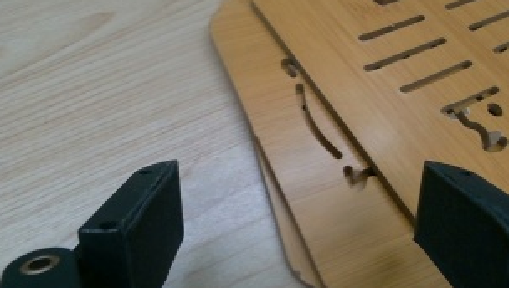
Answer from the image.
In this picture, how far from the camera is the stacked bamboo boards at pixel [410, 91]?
The depth is 14.0 centimeters.
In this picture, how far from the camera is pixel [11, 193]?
The depth is 12.3 centimeters.
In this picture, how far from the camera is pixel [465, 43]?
The depth is 15.5 centimeters.
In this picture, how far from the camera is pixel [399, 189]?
The depth is 11.7 centimeters.
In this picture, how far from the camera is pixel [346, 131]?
The depth is 13.0 centimeters.
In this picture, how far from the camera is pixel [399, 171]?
The depth is 12.1 centimeters.
